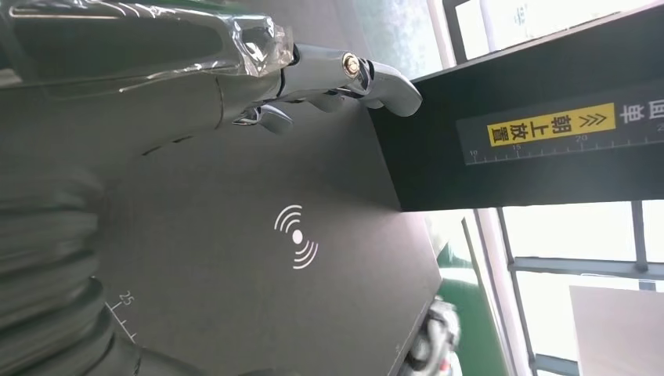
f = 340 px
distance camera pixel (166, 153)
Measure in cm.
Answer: 19.3
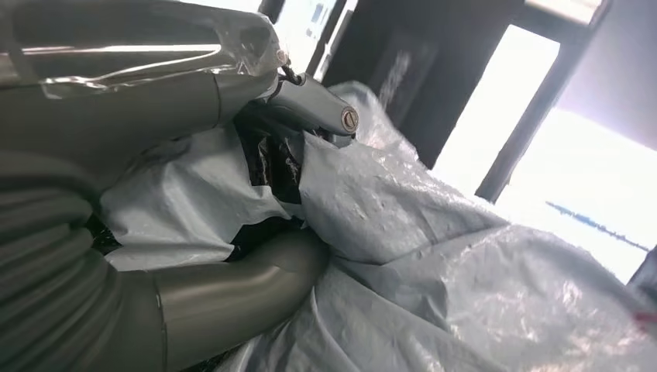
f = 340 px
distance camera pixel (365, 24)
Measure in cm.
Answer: 33.9
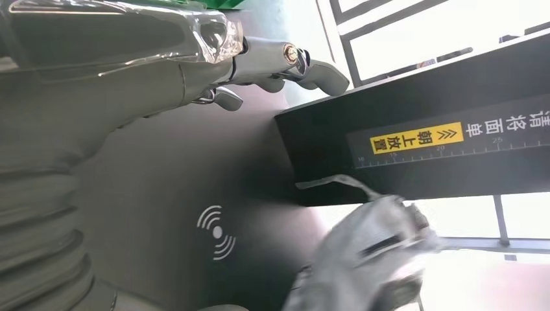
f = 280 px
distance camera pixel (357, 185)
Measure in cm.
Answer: 36.8
